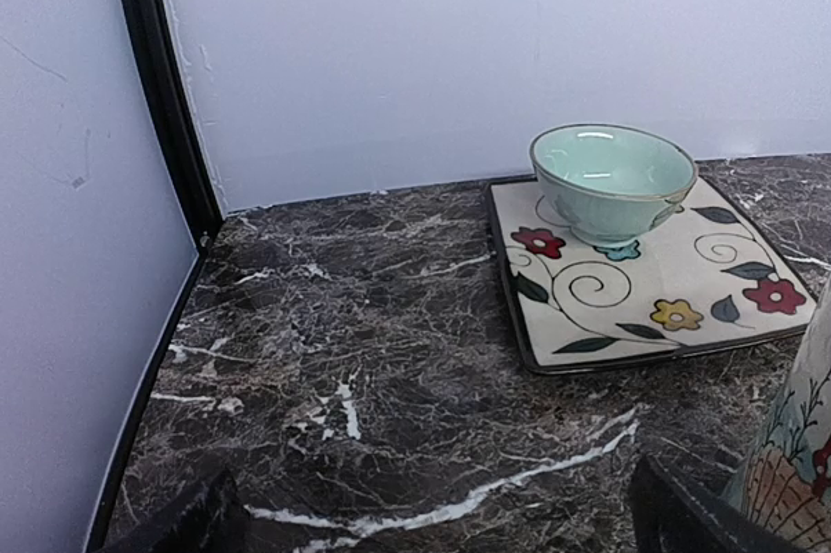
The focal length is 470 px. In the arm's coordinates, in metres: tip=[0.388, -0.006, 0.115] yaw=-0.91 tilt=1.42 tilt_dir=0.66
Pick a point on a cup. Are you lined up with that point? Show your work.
Cup: pixel (830, 397)
Where the gripper would land if it went straight down: below the image
Error right in the image ≈ 0.103 m
Error up in the image ≈ 0.004 m
Image right, in the arm's axes = (cos(yaw), sin(yaw)) = (cos(-0.91), sin(-0.91)) = (0.614, -0.790)
Image up, in the arm's axes = (-sin(yaw), cos(yaw)) = (0.790, 0.614)
Move = error right × image right + error up × image up = 0.103 × (0.614, -0.790) + 0.004 × (0.790, 0.614) = (0.066, -0.079) m
New position = tip + move = (0.388, -0.006) + (0.066, -0.079) = (0.454, -0.085) m
Distance to move = √(0.066² + (-0.079)²) = 0.103 m
Lined up (within 0.02 m)? 0.103 ≥ 0.02, so no
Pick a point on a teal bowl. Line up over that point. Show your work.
Teal bowl: pixel (614, 179)
Where the gripper would land if it went straight down: below the image
Error right in the image ≈ 0.135 m
Error up in the image ≈ 0.267 m
Image right, in the arm's axes = (cos(yaw), sin(yaw)) = (cos(-0.91), sin(-0.91)) = (0.614, -0.790)
Image up, in the arm's axes = (-sin(yaw), cos(yaw)) = (0.790, 0.614)
Move = error right × image right + error up × image up = 0.135 × (0.614, -0.790) + 0.267 × (0.790, 0.614) = (0.294, 0.057) m
New position = tip + move = (0.388, -0.006) + (0.294, 0.057) = (0.682, 0.051) m
Distance to move = √(0.294² + 0.057²) = 0.299 m
Lined up before moving (within 0.02 m)? 0.299 ≥ 0.02, so no
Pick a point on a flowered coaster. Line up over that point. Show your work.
Flowered coaster: pixel (700, 284)
Where the gripper would land if it went straight down: below the image
Error right in the image ≈ 0.171 m
Error up in the image ≈ 0.173 m
Image right, in the arm's axes = (cos(yaw), sin(yaw)) = (cos(-0.91), sin(-0.91)) = (0.614, -0.790)
Image up, in the arm's axes = (-sin(yaw), cos(yaw)) = (0.790, 0.614)
Move = error right × image right + error up × image up = 0.171 × (0.614, -0.790) + 0.173 × (0.790, 0.614) = (0.242, -0.029) m
New position = tip + move = (0.388, -0.006) + (0.242, -0.029) = (0.630, -0.035) m
Distance to move = √(0.242² + (-0.029)²) = 0.244 m
Lined up before moving (within 0.02 m)? 0.244 ≥ 0.02, so no
